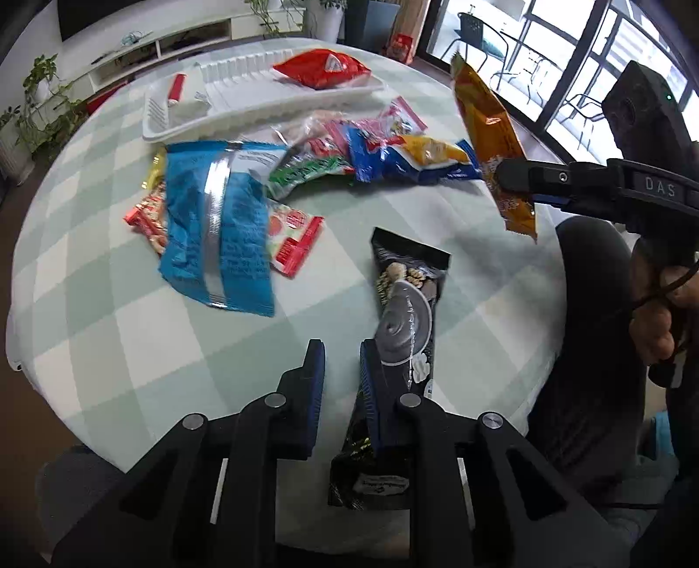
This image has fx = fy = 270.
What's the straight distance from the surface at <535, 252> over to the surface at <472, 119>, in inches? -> 6.4
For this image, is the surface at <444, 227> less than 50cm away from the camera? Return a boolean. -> true
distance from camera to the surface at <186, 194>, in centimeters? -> 14.0
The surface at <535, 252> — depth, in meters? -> 0.231
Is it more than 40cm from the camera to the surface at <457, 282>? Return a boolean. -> false
